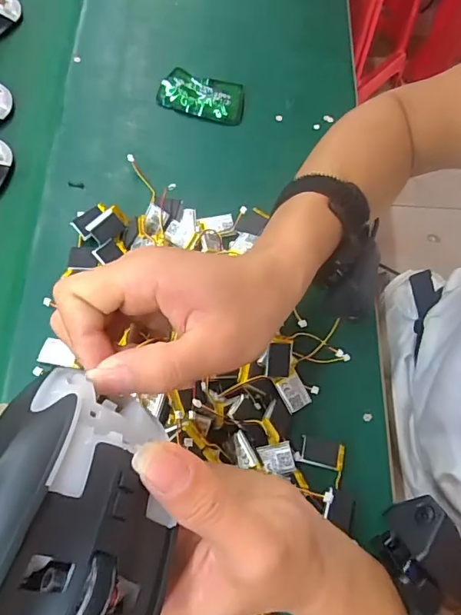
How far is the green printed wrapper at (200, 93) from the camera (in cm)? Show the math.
Edge pixels: (159, 85), (244, 108)
Real size ≈ 8.9 cm
Size in the image = √((244 − 159)² + (108 − 85)²) = 88 px
Focal length ≈ 460 px
Distance = focal length × real size ÷ size in the image = 460 × 8.9 ÷ 88 = 46.5 cm
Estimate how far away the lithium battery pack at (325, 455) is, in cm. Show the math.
Edge pixels: (301, 448), (344, 458)
Real size ≈ 3.3 cm
Size in the image = √((344 − 301)² + (458 − 448)²) = 44 px
Distance = focal length × real size ÷ size in the image = 460 × 3.3 ÷ 44 = 34.5 cm
